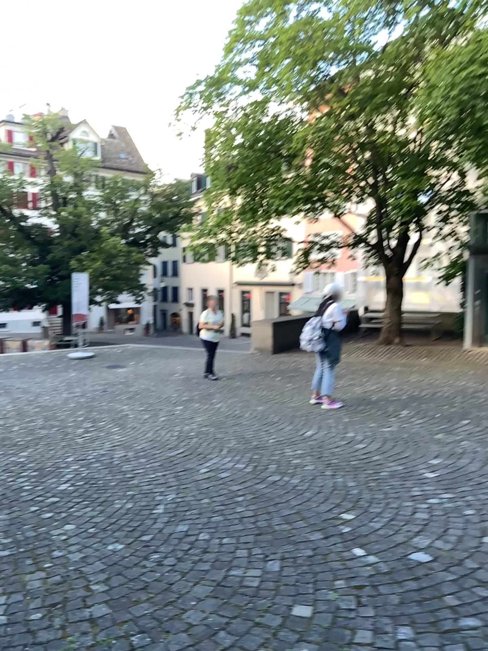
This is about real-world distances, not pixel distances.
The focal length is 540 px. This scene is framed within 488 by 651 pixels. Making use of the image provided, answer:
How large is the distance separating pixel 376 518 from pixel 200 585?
3.79ft

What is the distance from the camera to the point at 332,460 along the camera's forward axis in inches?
171

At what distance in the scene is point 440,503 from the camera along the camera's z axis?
333 centimetres

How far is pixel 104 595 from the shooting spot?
8.12ft

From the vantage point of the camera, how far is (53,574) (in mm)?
2686

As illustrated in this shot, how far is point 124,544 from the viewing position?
2.98 metres

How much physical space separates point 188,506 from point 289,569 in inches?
42.1

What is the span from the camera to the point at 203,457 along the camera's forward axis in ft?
15.1

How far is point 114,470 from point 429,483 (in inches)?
93.6

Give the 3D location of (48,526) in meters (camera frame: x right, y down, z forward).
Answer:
(-1.18, 1.26, 3.29)

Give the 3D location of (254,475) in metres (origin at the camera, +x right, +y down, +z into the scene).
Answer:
(0.08, 1.18, 4.08)

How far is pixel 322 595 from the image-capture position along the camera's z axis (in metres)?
2.38

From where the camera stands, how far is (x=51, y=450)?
16.3ft

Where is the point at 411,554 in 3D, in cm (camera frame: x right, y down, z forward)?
(84, 117, 270)

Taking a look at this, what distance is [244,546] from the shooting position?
2.88 m
